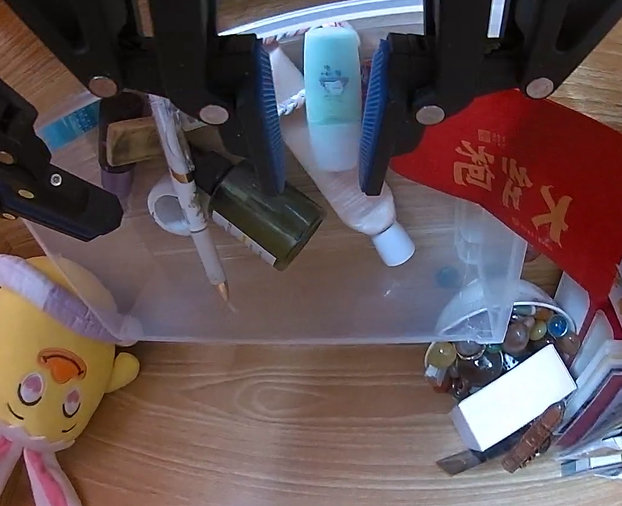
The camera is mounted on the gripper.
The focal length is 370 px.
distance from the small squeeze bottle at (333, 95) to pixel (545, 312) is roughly 173 mm
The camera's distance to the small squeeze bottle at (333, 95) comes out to 147 mm.
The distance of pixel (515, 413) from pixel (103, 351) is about 325 mm.
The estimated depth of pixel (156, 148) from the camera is 191 mm.
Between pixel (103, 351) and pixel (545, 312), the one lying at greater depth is pixel (103, 351).
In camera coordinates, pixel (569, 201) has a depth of 90 mm.
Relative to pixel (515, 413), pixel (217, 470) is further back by 83 mm.
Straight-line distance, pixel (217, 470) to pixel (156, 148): 244 mm.
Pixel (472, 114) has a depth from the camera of 113 mm.
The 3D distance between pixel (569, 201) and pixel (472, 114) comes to 45 mm.
